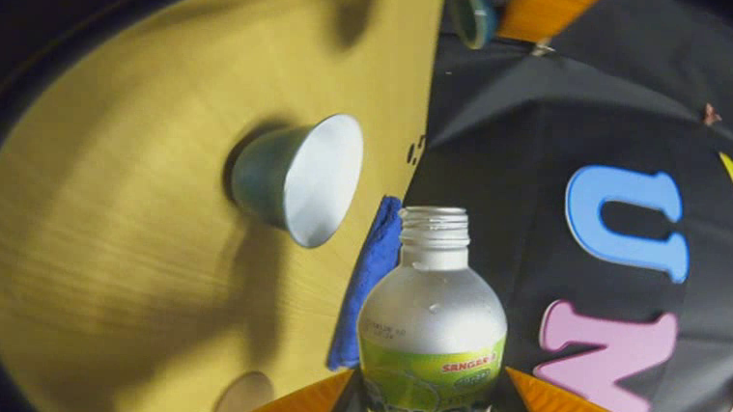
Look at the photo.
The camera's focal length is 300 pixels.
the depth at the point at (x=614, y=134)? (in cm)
47.7 centimetres
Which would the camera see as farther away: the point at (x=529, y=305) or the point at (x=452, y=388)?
The point at (x=529, y=305)
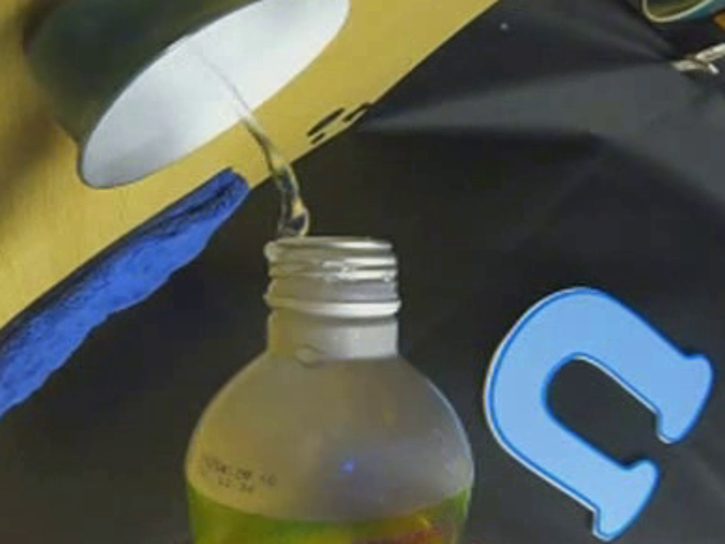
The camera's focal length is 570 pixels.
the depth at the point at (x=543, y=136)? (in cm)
67.9 centimetres
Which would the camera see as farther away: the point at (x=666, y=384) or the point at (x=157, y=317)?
The point at (x=666, y=384)
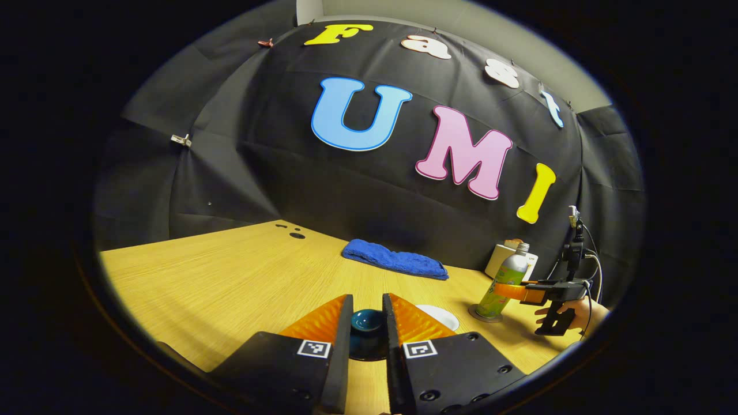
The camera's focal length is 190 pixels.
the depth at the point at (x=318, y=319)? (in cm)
9.0 centimetres
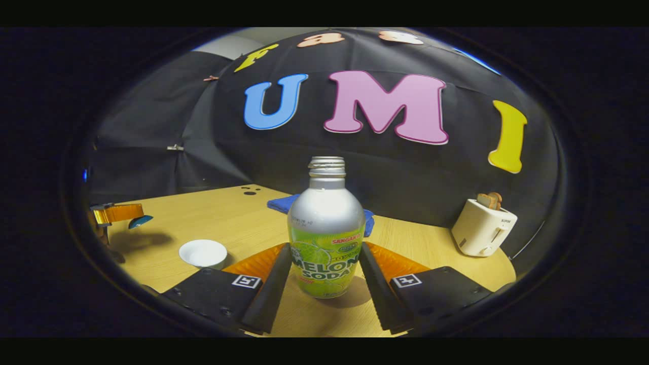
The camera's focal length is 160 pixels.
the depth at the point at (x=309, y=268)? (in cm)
11.6 centimetres
